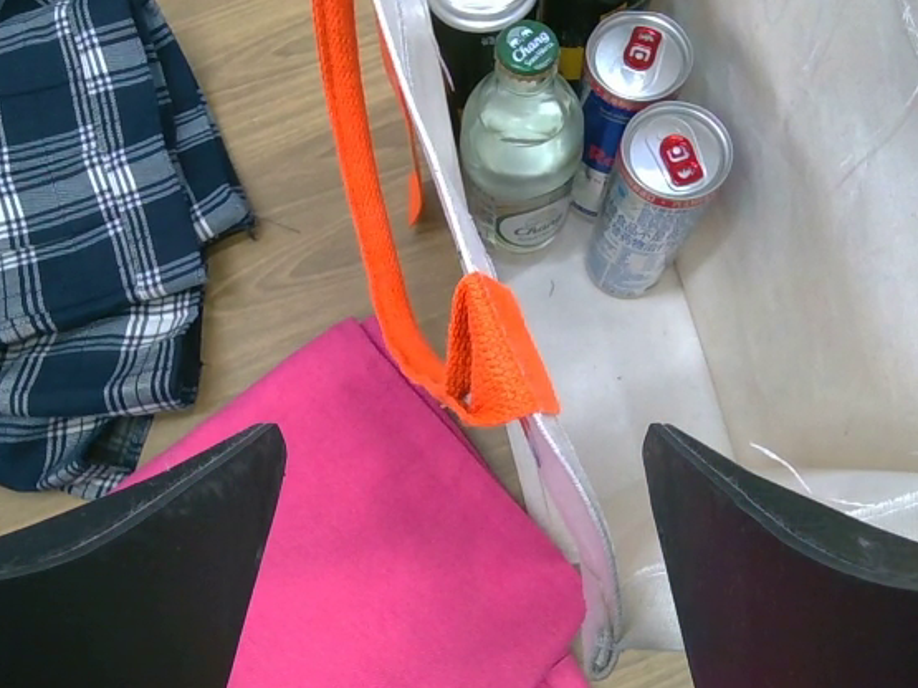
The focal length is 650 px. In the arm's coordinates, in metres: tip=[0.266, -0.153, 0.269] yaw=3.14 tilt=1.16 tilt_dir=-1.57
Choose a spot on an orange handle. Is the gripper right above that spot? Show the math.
Orange handle: at (493, 382)
Where the gripper would land: (485, 503)
Offset right in the image ≈ 0.007 m
Offset up in the image ≈ 0.014 m
Image right, in the arm's axes = (cos(yaw), sin(yaw)) = (cos(3.14), sin(3.14)) = (-1.000, 0.002)
Image up, in the arm's axes = (-sin(yaw), cos(yaw)) = (-0.002, -1.000)
Move = offset right × image right + offset up × image up = 0.007 × (-1.000, 0.002) + 0.014 × (-0.002, -1.000) = (-0.007, -0.014) m
Goal = tip + move = (0.266, -0.153) + (-0.007, -0.014) = (0.259, -0.167) m
Length of the move = √((-0.007)² + (-0.014)²) = 0.016 m
Lined up (within 0.02 m)? 0.016 < 0.02, so yes
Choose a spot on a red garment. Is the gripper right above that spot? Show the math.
Red garment: at (415, 611)
Where the gripper would land: (485, 503)
Offset right in the image ≈ -0.039 m
Offset up in the image ≈ -0.058 m
Image right, in the arm's axes = (cos(yaw), sin(yaw)) = (cos(3.14), sin(3.14)) = (-1.000, 0.002)
Image up, in the arm's axes = (-sin(yaw), cos(yaw)) = (-0.002, -1.000)
Move = offset right × image right + offset up × image up = -0.039 × (-1.000, 0.002) + (-0.058) × (-0.002, -1.000) = (0.039, 0.058) m
Goal = tip + move = (0.266, -0.153) + (0.039, 0.058) = (0.305, -0.095) m
Length of the move = √(0.039² + 0.058²) = 0.070 m
Lined up (within 0.02 m)? 0.070 ≥ 0.02, so no
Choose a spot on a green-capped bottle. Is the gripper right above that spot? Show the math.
Green-capped bottle: at (523, 119)
Where the gripper would land: (485, 503)
Offset right in the image ≈ 0.021 m
Offset up in the image ≈ 0.166 m
Image right, in the arm's axes = (cos(yaw), sin(yaw)) = (cos(3.14), sin(3.14)) = (-1.000, 0.002)
Image up, in the arm's axes = (-sin(yaw), cos(yaw)) = (-0.002, -1.000)
Move = offset right × image right + offset up × image up = 0.021 × (-1.000, 0.002) + 0.166 × (-0.002, -1.000) = (-0.021, -0.166) m
Goal = tip + move = (0.266, -0.153) + (-0.021, -0.166) = (0.245, -0.319) m
Length of the move = √((-0.021)² + (-0.166)²) = 0.167 m
Lined up (within 0.02 m)? 0.167 ≥ 0.02, so no
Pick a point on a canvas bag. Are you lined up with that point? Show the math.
Canvas bag: at (824, 334)
Where the gripper would land: (485, 503)
Offset right in the image ≈ 0.149 m
Offset up in the image ≈ 0.063 m
Image right, in the arm's axes = (cos(yaw), sin(yaw)) = (cos(3.14), sin(3.14)) = (-1.000, 0.002)
Image up, in the arm's axes = (-sin(yaw), cos(yaw)) = (-0.002, -1.000)
Move = offset right × image right + offset up × image up = 0.149 × (-1.000, 0.002) + 0.063 × (-0.002, -1.000) = (-0.149, -0.063) m
Goal = tip + move = (0.266, -0.153) + (-0.149, -0.063) = (0.117, -0.216) m
Length of the move = √((-0.149)² + (-0.063)²) = 0.162 m
Lined up (within 0.02 m)? 0.162 ≥ 0.02, so no
